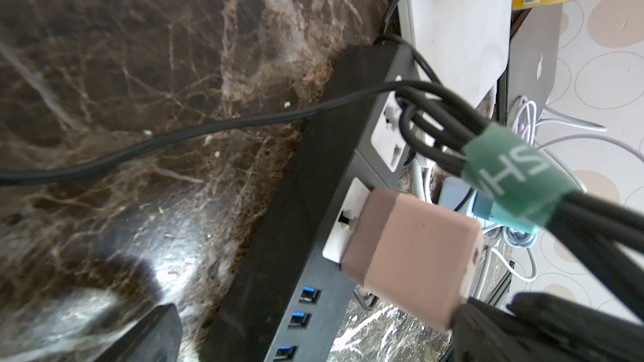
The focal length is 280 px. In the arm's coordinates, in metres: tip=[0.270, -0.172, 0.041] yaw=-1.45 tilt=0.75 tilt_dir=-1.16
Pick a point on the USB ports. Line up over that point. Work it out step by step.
USB ports: at (298, 318)
Going straight down, the gripper lands at: (281, 290)
Offset right in the image ≈ 0.006 m
Offset up in the image ≈ -0.015 m
Image right, in the arm's axes = (cos(yaw), sin(yaw)) = (cos(-1.45), sin(-1.45)) = (0.121, -0.993)
Image up, in the arm's axes = (-sin(yaw), cos(yaw)) = (0.993, 0.121)
Move = offset right * image right + offset up * image up = 0.006 * (0.121, -0.993) + (-0.015) * (0.993, 0.121) = (-0.014, -0.008) m
Goal = tip + move = (0.270, -0.172) + (-0.014, -0.008) = (0.256, -0.180) m
Length of the move = sqrt((-0.014)^2 + (-0.008)^2) = 0.016 m
Lined up before moving (within 0.02 m)? 0.016 < 0.02, so yes
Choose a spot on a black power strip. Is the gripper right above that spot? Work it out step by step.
Black power strip: at (306, 193)
Going straight down, the gripper lands at: (281, 290)
Offset right in the image ≈ 0.021 m
Offset up in the image ≈ 0.031 m
Image right, in the arm's axes = (cos(yaw), sin(yaw)) = (cos(-1.45), sin(-1.45)) = (0.121, -0.993)
Image up, in the arm's axes = (-sin(yaw), cos(yaw)) = (0.993, 0.121)
Move = offset right * image right + offset up * image up = 0.021 * (0.121, -0.993) + 0.031 * (0.993, 0.121) = (0.033, -0.017) m
Goal = tip + move = (0.270, -0.172) + (0.033, -0.017) = (0.303, -0.189) m
Length of the move = sqrt(0.033^2 + (-0.017)^2) = 0.037 m
Lined up (within 0.02 m)? 0.037 >= 0.02, so no
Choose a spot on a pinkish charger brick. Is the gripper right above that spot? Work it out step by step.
Pinkish charger brick: at (413, 254)
Going straight down, the gripper lands at: (281, 290)
Offset right in the image ≈ 0.041 m
Offset up in the image ≈ 0.013 m
Image right, in the arm's axes = (cos(yaw), sin(yaw)) = (cos(-1.45), sin(-1.45)) = (0.121, -0.993)
Image up, in the arm's axes = (-sin(yaw), cos(yaw)) = (0.993, 0.121)
Move = offset right * image right + offset up * image up = 0.041 * (0.121, -0.993) + 0.013 * (0.993, 0.121) = (0.018, -0.039) m
Goal = tip + move = (0.270, -0.172) + (0.018, -0.039) = (0.288, -0.211) m
Length of the move = sqrt(0.018^2 + (-0.039)^2) = 0.043 m
Lined up (within 0.02 m)? 0.043 >= 0.02, so no
